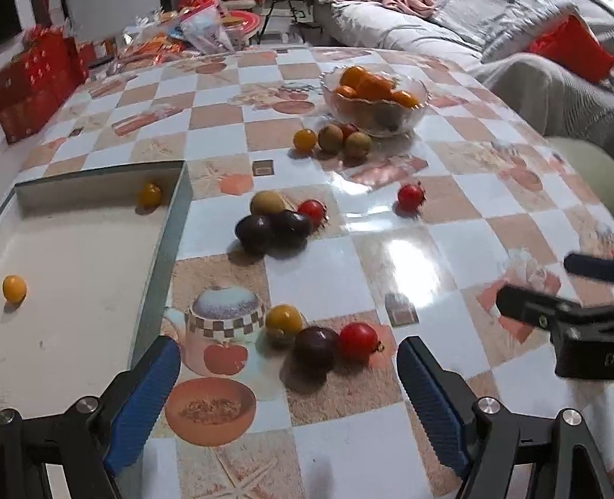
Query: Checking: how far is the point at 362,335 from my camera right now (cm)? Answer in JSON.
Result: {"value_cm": 17.2}
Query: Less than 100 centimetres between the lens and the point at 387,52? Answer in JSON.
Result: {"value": true}
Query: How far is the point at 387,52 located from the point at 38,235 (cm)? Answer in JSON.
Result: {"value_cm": 64.4}
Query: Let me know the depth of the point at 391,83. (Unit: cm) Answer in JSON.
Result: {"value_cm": 33.6}
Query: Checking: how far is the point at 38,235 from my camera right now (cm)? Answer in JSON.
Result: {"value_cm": 22.4}
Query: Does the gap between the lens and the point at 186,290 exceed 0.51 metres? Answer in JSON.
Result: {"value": false}
